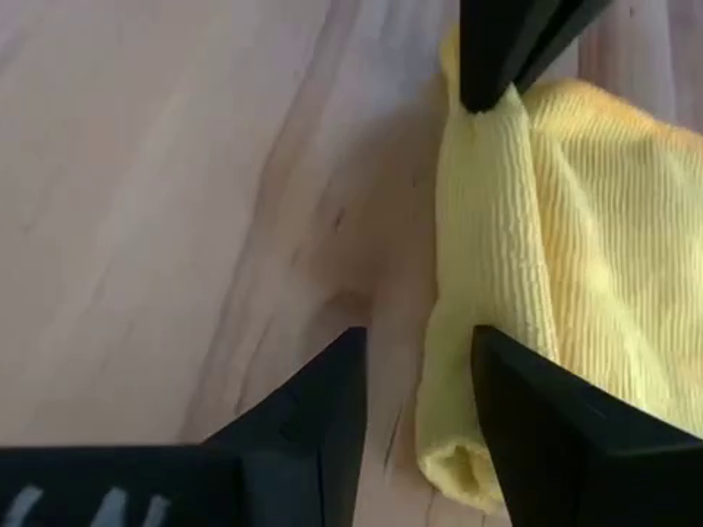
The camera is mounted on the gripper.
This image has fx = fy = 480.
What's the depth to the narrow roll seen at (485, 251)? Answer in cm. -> 12.0 cm
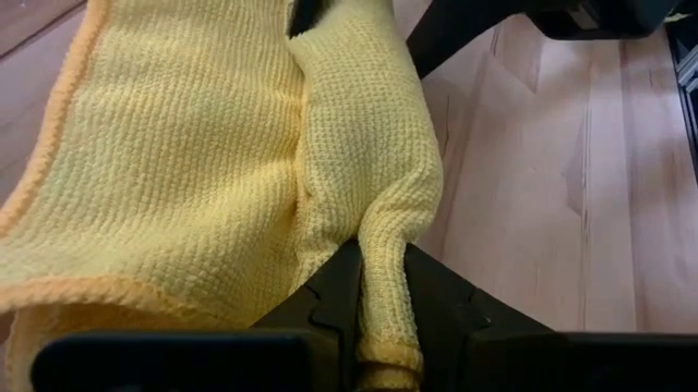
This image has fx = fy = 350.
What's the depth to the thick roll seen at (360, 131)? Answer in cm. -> 10.5 cm
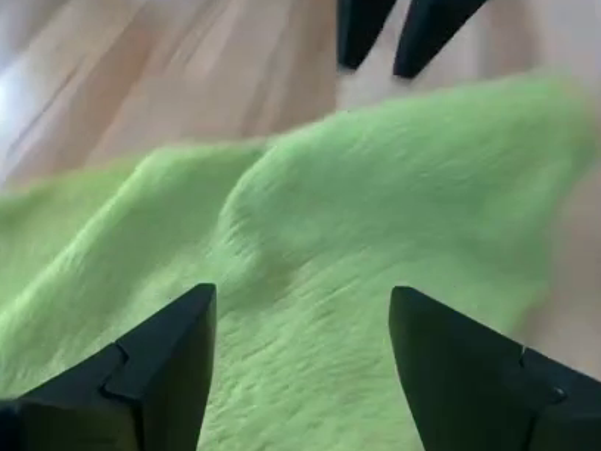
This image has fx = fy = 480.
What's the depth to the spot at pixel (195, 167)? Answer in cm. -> 24.7 cm
